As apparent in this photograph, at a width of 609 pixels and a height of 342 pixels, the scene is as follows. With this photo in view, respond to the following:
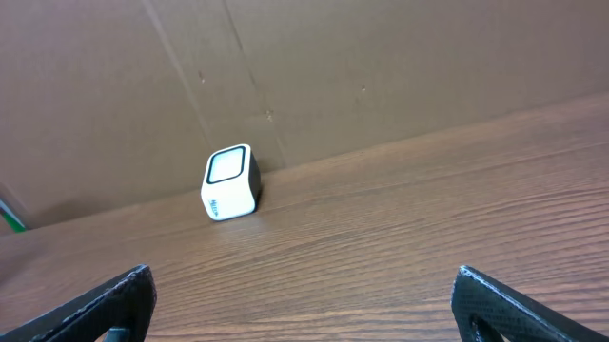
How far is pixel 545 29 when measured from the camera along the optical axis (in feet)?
1.614

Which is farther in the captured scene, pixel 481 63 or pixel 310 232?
pixel 481 63

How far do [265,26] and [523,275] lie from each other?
0.512 metres

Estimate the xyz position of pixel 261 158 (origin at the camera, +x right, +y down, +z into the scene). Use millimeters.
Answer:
(-88, -25, 669)

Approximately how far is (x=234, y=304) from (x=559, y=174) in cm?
42.3

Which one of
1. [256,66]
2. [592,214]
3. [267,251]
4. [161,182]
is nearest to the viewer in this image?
[592,214]

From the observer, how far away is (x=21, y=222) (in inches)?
35.97

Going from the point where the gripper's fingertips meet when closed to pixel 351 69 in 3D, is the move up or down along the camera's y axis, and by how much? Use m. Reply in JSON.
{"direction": "up", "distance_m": 0.215}

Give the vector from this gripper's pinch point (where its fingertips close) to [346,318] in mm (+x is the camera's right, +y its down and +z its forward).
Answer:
(43, 109, 200)

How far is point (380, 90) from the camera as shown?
0.567m

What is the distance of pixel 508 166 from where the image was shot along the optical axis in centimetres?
42.1

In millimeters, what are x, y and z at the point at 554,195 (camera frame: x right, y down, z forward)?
(287, 29, 348)

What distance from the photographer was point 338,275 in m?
0.346

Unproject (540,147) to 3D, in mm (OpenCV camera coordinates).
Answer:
(341, -31, 438)

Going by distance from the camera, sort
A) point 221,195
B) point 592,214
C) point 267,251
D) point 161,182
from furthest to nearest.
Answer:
1. point 161,182
2. point 221,195
3. point 267,251
4. point 592,214

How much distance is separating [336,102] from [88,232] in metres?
0.628

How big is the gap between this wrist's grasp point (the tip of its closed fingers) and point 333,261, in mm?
286

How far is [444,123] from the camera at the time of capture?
22.80 inches

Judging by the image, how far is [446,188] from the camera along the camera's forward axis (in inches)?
16.61

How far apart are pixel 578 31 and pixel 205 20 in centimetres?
61.9

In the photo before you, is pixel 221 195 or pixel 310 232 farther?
pixel 221 195

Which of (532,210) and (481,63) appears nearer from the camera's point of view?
(532,210)

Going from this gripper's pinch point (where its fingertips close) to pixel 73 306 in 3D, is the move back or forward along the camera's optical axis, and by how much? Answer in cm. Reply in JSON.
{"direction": "back", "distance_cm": 2.8}

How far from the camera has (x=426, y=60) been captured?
53.3 centimetres

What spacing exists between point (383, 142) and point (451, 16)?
241 mm

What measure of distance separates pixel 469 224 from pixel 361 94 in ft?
1.029

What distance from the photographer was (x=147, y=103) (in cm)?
64.7
